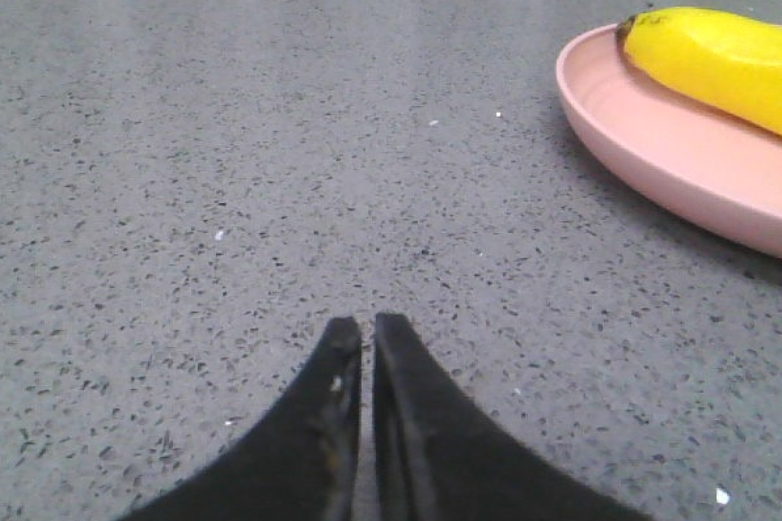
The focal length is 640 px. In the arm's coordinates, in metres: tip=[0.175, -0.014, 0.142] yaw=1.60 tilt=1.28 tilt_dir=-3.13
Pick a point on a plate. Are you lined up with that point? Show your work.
Plate: at (652, 143)
Spot straight below the gripper: (348, 510)
Error right in the picture ≈ 0.127 m
Error up in the picture ≈ 0.165 m
Picture right, in the arm's axes = (cos(yaw), sin(yaw)) = (cos(1.60), sin(1.60)) = (-0.029, 1.000)
Picture up, in the arm's axes = (-sin(yaw), cos(yaw)) = (-1.000, -0.029)
Move = error right · picture right + error up · picture up = 0.127 · (-0.029, 1.000) + 0.165 · (-1.000, -0.029) = (-0.169, 0.122) m
Goal = tip + move = (0.175, -0.014) + (-0.169, 0.122) = (0.006, 0.108) m
Length of the move = √((-0.169)² + 0.122²) = 0.208 m
Lined up (within 0.02 m)? 0.208 ≥ 0.02, so no
